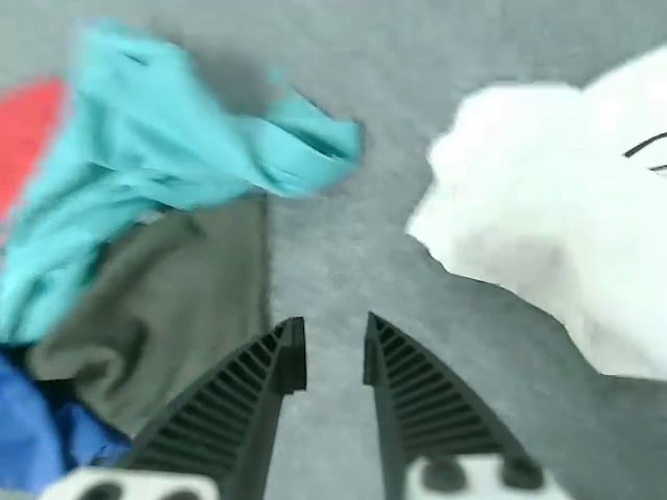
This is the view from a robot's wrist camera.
- the point at (179,68) observed depth: 11.1 inches
- camera-to-point at (128,279) distance: 11.9 inches
- distance between the point at (112,357) and the point at (128,279): 2.0 inches
